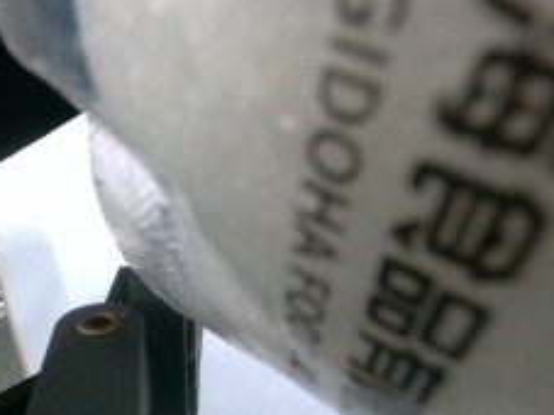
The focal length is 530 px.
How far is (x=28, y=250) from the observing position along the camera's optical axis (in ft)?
0.999

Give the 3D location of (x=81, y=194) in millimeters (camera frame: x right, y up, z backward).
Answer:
(-122, 8, -323)

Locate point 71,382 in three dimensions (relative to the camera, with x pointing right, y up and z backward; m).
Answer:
(-0.032, -0.027, -0.079)

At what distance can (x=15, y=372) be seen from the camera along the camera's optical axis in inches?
41.01

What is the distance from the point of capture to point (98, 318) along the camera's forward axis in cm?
9.6

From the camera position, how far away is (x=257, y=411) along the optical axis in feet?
0.697

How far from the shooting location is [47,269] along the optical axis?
290 mm

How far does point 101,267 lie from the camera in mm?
281

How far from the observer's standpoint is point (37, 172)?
0.348 meters

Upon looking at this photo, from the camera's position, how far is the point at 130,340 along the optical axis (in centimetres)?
9.0

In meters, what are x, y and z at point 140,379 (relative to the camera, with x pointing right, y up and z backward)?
(-0.022, -0.027, -0.082)

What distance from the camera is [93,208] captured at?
311 millimetres
